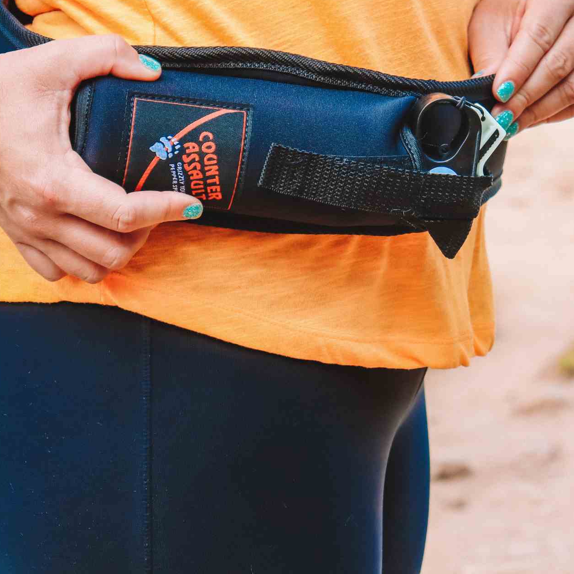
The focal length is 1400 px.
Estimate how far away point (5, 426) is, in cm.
85.7
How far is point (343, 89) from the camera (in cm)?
83.1
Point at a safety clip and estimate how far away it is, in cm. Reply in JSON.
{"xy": [455, 133], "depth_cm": 85.8}
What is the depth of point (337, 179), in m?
0.806
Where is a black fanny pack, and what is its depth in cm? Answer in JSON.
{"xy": [290, 137], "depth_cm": 81.9}
